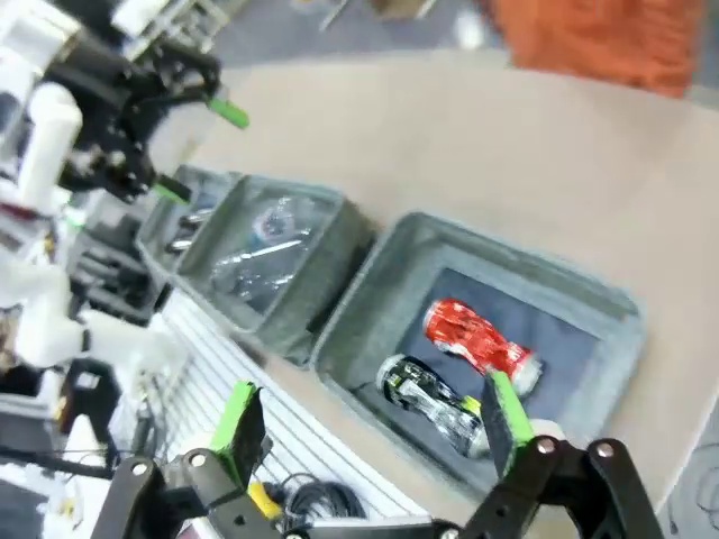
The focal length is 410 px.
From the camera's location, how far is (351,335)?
47.9 centimetres

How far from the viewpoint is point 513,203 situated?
47.8cm

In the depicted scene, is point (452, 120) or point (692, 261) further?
point (452, 120)

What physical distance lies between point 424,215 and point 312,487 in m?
0.478

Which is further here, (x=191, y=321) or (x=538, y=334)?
(x=191, y=321)

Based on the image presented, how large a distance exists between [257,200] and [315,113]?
229mm

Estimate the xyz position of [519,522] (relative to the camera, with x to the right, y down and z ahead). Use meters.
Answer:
(0.033, 0.051, 0.071)

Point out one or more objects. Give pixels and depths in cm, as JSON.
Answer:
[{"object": "basket", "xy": [371, 293], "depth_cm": 47.3}]

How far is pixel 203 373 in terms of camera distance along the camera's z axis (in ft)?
2.859

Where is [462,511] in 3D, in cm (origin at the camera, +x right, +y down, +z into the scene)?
(10.6, 24.3, 37.0)

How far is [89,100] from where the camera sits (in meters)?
0.230

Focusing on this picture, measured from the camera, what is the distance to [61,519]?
2.639 feet

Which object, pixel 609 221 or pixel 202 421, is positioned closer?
pixel 609 221

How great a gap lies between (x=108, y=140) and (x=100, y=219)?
6.319 ft

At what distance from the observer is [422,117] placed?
61.8cm

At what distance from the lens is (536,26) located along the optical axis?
21.93 inches

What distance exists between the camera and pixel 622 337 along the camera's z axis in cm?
31.6

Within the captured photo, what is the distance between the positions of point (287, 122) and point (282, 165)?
131 mm
